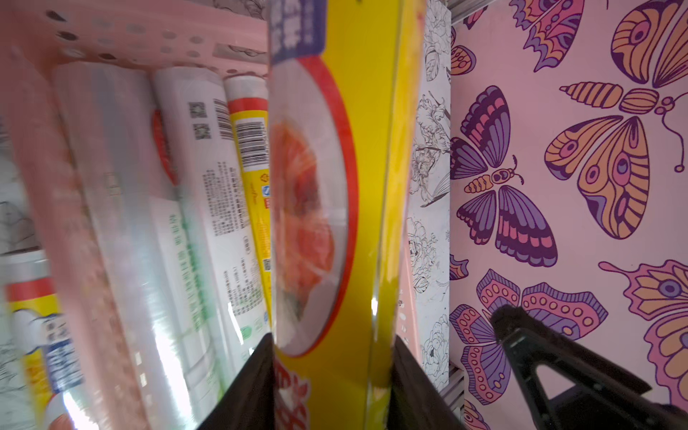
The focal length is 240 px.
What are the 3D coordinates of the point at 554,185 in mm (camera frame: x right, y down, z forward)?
(365, -39, 394)

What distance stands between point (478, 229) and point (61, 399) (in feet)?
1.874

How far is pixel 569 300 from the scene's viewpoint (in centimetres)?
38.7

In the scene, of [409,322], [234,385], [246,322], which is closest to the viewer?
[234,385]

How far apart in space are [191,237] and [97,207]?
5.2 centimetres

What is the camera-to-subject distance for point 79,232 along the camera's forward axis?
142 mm

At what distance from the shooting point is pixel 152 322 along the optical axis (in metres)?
0.152

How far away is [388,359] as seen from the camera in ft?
0.222

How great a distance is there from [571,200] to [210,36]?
1.686 ft

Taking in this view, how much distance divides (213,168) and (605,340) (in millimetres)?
569

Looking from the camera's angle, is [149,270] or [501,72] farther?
[501,72]

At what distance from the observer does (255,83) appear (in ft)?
0.633

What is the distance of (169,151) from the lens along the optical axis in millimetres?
164

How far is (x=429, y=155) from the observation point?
0.424 m

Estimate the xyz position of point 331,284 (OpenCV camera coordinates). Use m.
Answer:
(0.000, 0.018, 0.062)

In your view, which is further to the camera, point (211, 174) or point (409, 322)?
point (409, 322)

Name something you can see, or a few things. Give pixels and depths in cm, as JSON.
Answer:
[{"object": "pink basket", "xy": [148, 25], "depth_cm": 12.7}]

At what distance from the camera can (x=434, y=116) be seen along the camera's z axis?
1.420ft
